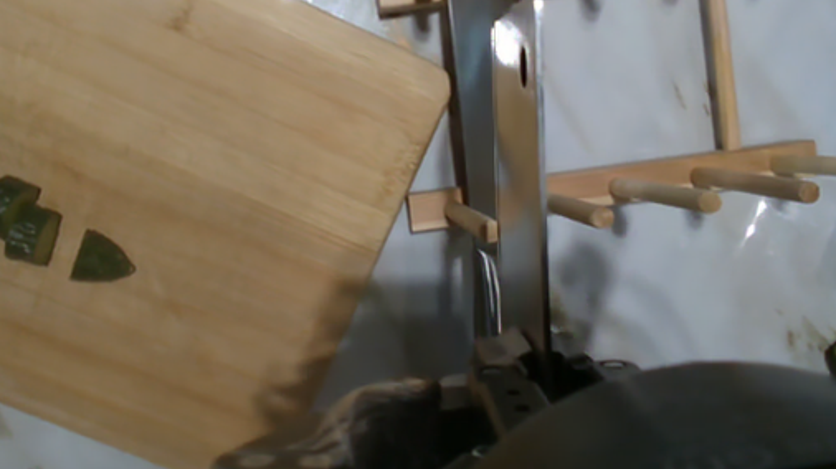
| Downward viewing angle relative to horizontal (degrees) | 80 deg |
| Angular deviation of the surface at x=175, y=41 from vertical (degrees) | 89 deg |
